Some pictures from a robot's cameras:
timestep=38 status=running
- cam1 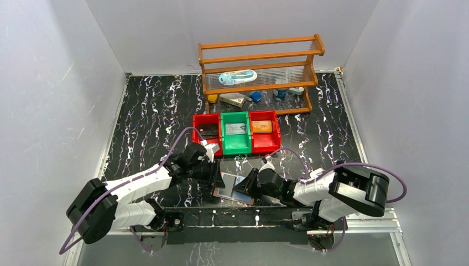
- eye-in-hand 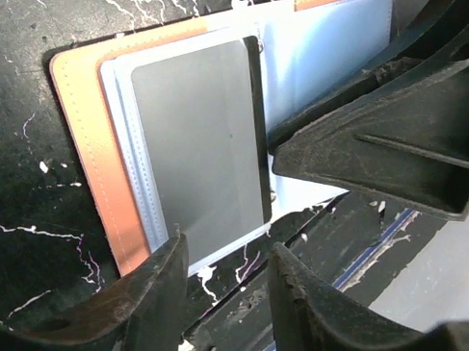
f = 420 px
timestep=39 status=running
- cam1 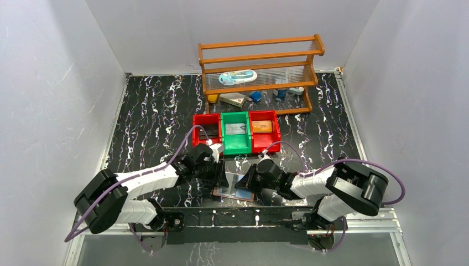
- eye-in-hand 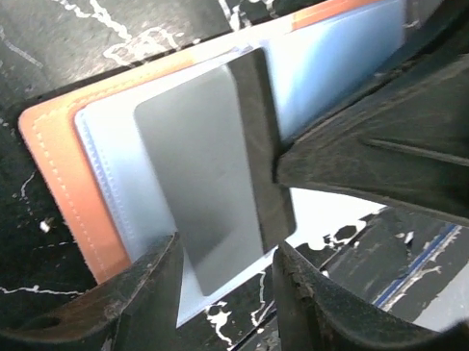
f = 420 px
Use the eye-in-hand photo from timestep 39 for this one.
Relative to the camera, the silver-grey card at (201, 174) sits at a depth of 6.1 inches.
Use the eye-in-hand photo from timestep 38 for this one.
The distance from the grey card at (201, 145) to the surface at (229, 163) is 0.6 inches.
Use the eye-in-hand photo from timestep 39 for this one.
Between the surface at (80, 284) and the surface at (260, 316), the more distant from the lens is the surface at (260, 316).
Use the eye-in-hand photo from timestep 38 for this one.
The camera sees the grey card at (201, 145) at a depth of 6.4 inches.
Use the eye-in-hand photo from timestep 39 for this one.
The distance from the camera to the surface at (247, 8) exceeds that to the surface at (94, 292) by 2.3 inches.
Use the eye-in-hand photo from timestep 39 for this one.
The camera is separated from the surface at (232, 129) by 6.2 inches.
